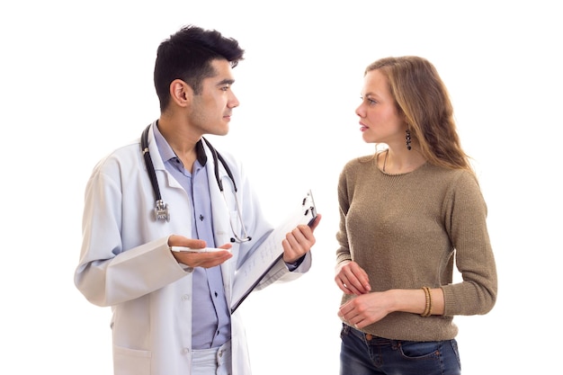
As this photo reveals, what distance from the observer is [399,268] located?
6.08ft

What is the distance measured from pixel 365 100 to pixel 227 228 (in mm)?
575

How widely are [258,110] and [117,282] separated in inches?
67.9

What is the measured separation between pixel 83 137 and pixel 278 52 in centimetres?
107

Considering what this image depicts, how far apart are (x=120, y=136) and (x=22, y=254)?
743 millimetres

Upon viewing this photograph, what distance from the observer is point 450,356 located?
1857mm

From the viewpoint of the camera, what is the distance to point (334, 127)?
332 centimetres

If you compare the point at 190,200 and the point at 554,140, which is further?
the point at 554,140

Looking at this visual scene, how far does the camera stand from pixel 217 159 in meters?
2.07

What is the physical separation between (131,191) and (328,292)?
1.75 m

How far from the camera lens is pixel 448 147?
6.23ft

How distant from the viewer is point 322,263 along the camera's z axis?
3389 mm

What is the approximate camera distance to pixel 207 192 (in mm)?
2025

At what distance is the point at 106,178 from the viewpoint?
1.83m

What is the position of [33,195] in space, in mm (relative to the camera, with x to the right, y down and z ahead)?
(-1211, 40, 3180)

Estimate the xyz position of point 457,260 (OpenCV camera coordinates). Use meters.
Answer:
(0.49, 0.20, 1.80)

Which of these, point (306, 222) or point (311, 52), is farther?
point (311, 52)

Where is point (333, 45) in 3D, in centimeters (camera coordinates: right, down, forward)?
(26, -72, 328)

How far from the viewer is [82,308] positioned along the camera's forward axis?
326cm

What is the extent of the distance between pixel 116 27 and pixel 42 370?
173 cm
